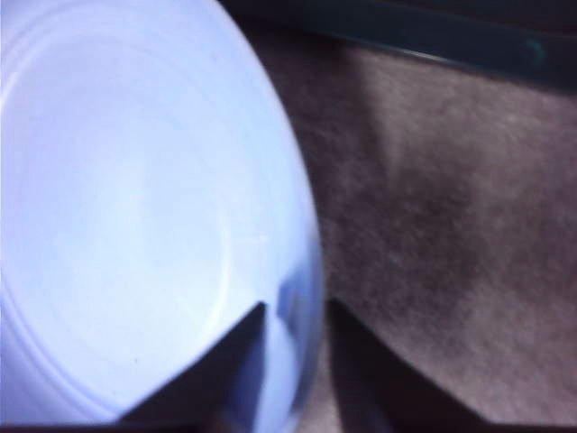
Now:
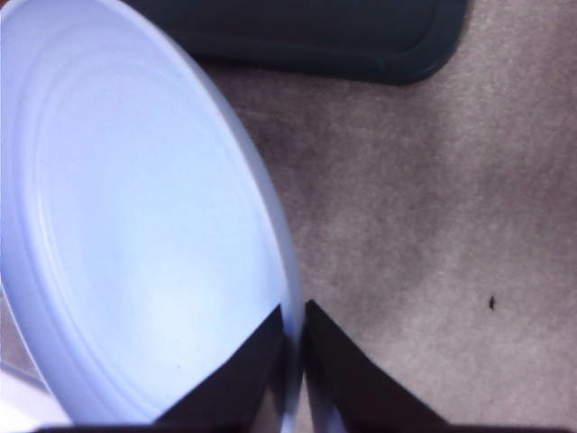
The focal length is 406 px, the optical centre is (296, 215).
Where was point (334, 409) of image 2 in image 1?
on the gripper
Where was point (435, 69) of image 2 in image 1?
out of view
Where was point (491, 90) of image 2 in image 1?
out of view
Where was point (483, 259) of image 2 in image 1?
out of view
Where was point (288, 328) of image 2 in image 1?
on the gripper
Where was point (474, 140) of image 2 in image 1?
out of view
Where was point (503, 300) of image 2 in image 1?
out of view
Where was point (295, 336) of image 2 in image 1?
on the gripper
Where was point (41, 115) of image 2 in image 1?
out of view
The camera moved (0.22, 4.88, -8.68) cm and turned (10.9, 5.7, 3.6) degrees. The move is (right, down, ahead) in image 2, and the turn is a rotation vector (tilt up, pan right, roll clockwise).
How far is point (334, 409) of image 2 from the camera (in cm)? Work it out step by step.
Match in image 1: it moves with the camera, so can't triangulate
Depth by eye ≈ 7.3 cm
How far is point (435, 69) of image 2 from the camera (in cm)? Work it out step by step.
Match in image 1: out of view, so can't triangulate
Depth by eye ≈ 17.8 cm
